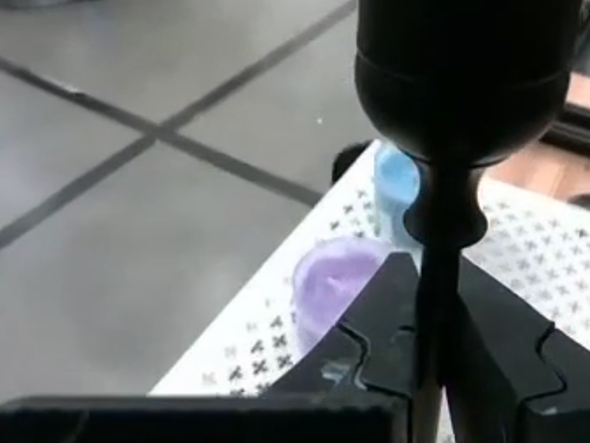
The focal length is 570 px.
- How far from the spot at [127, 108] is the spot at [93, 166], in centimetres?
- 37.1 cm
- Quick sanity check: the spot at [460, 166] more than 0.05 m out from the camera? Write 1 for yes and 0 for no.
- 1
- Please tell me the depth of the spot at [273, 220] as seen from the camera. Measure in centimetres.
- 186.9 cm
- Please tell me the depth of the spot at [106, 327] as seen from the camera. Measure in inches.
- 63.4 in
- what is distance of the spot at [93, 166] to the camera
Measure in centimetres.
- 213.6 cm
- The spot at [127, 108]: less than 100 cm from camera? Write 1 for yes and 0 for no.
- 0
